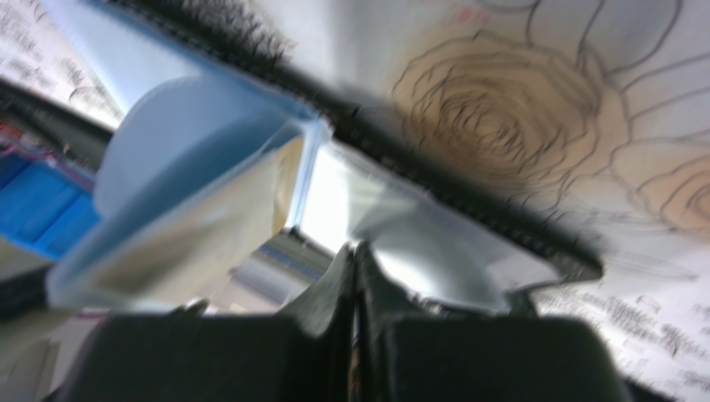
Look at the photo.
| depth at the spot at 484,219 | 3.4 inches |
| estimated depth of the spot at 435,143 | 3.1 inches |
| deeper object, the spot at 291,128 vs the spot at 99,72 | The spot at 99,72 |
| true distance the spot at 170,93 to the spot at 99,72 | 1.3 inches |
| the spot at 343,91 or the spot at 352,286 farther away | The spot at 352,286 |
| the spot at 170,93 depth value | 3.8 inches |
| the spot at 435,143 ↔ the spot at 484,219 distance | 0.9 inches |
